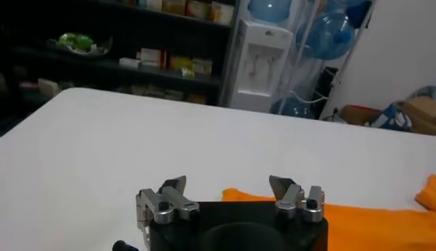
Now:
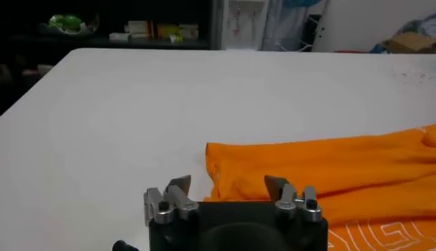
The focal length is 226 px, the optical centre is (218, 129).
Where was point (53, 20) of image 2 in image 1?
[64, 38]
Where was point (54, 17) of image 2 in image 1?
[65, 35]
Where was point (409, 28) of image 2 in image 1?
[423, 93]
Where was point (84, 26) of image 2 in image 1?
[95, 48]
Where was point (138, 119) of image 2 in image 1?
[129, 233]
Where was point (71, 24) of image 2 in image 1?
[81, 43]
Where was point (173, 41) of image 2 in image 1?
[184, 74]
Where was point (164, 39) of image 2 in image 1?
[175, 71]
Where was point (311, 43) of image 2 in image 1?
[327, 95]
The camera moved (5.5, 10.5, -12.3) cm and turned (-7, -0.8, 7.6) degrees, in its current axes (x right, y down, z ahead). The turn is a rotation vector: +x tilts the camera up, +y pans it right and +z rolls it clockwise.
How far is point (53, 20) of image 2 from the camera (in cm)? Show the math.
Match in image 1: (64, 38)
Lens distortion: small
With the camera's turn undone = (64, 38) rotated by (7, 0.8, -7.6) degrees = (48, 28)
Parallax in y = 28 − 20 = 8 px, too small to triangulate
Estimated depth ≈ 146.1 cm
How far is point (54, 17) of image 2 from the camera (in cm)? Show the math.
Match in image 1: (65, 35)
Lens distortion: small
With the camera's turn undone = (65, 35) rotated by (7, 0.8, -7.6) degrees = (48, 24)
Parallax in y = 24 − 17 = 7 px, too small to triangulate
Estimated depth ≈ 147.1 cm
